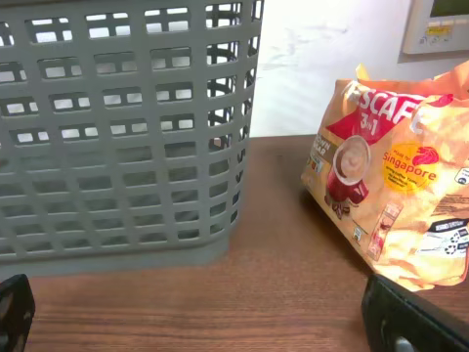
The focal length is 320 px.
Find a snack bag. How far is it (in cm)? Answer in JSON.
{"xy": [411, 162], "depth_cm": 25.3}
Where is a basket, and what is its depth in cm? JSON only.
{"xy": [72, 102], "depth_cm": 21.8}
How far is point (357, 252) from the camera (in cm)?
31.5
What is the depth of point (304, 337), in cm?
25.7
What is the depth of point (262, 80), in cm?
57.3
